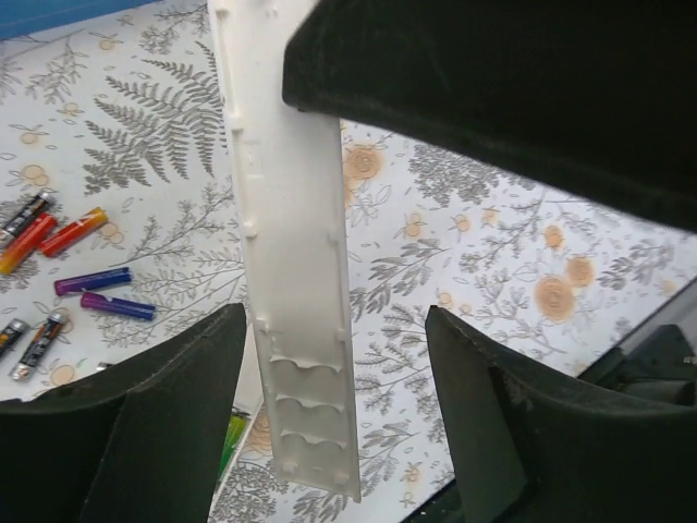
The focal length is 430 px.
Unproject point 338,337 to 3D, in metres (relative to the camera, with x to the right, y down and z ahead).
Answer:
(0.000, 0.019, 0.113)

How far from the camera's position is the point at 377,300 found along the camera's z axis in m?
0.322

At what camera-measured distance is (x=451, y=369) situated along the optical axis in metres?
0.116

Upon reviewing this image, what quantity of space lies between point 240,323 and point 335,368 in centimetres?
4.2

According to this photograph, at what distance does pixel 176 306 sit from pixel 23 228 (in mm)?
103

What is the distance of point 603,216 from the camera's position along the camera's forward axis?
0.406 metres

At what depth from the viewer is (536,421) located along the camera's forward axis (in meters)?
0.067

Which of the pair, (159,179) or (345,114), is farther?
(159,179)

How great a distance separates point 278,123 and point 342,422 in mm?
83

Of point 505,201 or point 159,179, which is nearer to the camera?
point 159,179

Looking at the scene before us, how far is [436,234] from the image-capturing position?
34.9 cm

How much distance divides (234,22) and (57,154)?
0.828ft

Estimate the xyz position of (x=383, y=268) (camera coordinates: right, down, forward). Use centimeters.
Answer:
(3.4, 0.2, 32.9)

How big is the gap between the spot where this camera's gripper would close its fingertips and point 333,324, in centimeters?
3.7

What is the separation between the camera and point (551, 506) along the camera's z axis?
67 mm

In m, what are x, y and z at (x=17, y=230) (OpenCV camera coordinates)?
(-0.197, -0.021, 0.259)

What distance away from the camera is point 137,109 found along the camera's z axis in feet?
0.990

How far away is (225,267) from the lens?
29.6 cm

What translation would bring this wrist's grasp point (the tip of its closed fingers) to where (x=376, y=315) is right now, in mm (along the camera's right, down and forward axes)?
(28, 19, 171)

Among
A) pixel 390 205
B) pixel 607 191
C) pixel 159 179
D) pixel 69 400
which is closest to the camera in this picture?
pixel 607 191

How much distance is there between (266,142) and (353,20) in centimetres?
3.6

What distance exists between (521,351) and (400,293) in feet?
0.377

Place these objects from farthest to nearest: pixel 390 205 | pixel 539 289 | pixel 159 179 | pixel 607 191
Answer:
pixel 539 289, pixel 390 205, pixel 159 179, pixel 607 191

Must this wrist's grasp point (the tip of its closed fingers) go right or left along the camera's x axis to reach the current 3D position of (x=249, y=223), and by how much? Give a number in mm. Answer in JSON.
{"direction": "left", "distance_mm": 21}

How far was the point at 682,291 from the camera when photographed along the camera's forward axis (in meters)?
0.415

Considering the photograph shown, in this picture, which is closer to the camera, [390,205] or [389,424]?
[389,424]

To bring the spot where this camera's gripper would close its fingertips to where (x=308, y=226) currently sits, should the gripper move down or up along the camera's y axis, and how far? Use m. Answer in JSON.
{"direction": "up", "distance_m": 0.028}
